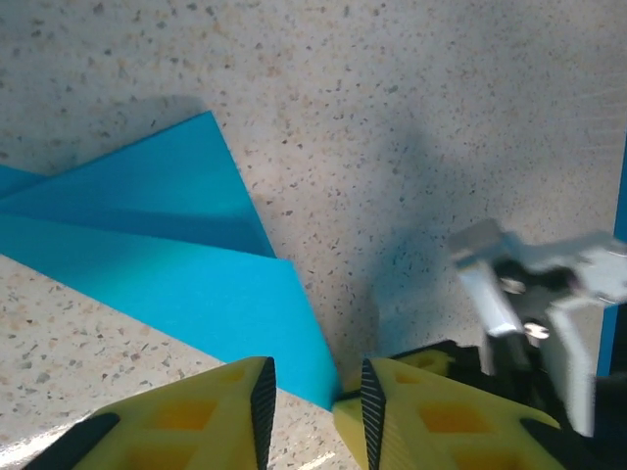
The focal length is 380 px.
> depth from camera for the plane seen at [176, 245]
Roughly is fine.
149 millimeters
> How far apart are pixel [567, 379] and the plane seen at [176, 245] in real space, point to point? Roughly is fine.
158 millimeters
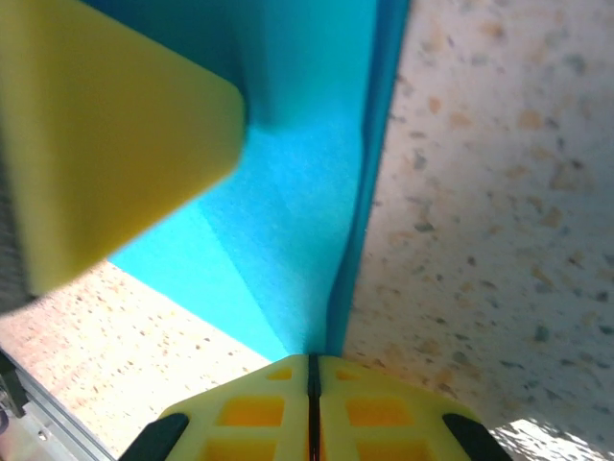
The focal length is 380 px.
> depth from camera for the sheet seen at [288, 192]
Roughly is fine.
78 millimeters
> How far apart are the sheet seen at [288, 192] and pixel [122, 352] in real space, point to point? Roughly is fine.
134 millimeters
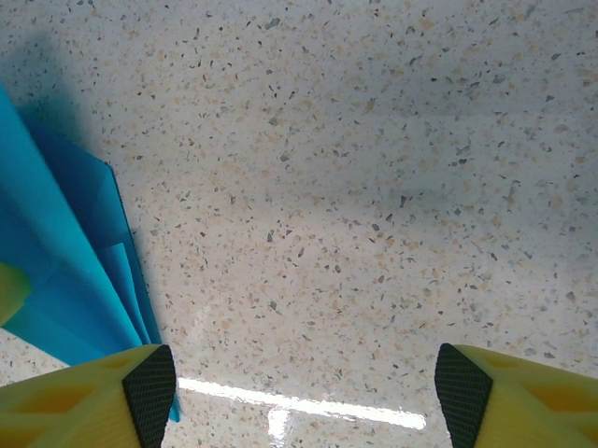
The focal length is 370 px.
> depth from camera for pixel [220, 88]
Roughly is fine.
173 millimeters
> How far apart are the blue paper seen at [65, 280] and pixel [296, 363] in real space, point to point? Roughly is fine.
131 millimeters
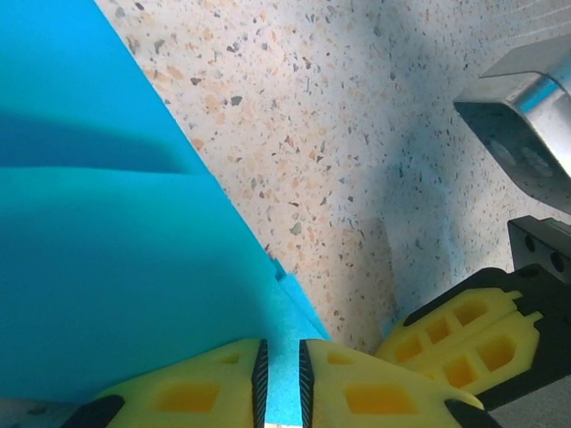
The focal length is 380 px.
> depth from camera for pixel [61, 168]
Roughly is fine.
66 millimeters
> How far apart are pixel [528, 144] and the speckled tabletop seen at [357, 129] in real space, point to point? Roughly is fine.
53 millimeters
